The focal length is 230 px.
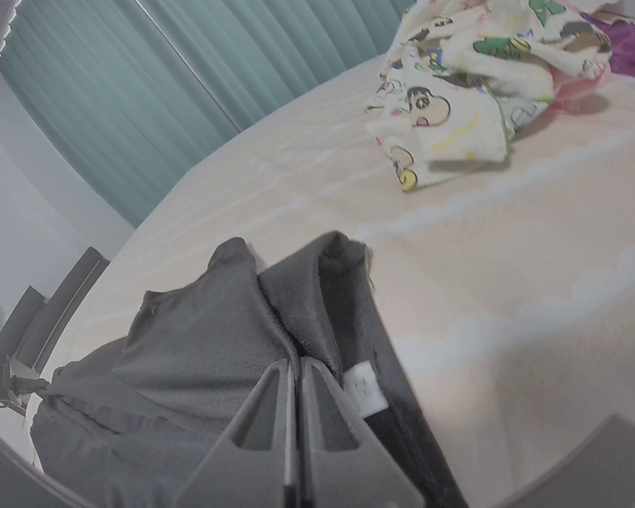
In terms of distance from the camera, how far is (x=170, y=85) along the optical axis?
1.102 m

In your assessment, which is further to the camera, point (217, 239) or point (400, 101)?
point (217, 239)

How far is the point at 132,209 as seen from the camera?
1856 millimetres

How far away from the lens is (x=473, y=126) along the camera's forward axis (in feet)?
0.377

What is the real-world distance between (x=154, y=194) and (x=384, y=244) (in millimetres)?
2304

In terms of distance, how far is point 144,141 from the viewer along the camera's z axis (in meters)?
1.380

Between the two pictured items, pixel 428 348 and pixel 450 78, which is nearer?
pixel 428 348

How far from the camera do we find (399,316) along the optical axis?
3.92 inches

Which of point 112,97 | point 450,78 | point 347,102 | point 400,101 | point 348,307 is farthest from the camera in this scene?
point 112,97

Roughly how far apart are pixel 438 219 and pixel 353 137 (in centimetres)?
17.9

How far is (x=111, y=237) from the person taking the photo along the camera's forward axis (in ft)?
5.504

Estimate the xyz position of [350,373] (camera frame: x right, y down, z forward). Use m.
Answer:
(0.014, 0.048, 0.086)

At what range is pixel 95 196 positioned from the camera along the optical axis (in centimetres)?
156.1

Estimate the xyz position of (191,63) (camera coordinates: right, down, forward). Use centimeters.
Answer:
(-76.2, -119.5, 102.1)

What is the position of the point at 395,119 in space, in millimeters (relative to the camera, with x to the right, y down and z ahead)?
(63, -102, 158)

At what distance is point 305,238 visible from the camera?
0.173 meters

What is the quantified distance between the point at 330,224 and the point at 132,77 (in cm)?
192.0

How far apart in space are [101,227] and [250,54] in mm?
2001

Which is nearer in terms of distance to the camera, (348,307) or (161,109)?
(348,307)

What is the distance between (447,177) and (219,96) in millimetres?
1606

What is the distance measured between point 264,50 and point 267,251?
1467 millimetres

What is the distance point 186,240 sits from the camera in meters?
0.312

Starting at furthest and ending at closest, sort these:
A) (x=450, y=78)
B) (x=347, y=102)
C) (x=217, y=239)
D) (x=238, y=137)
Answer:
(x=238, y=137)
(x=347, y=102)
(x=217, y=239)
(x=450, y=78)
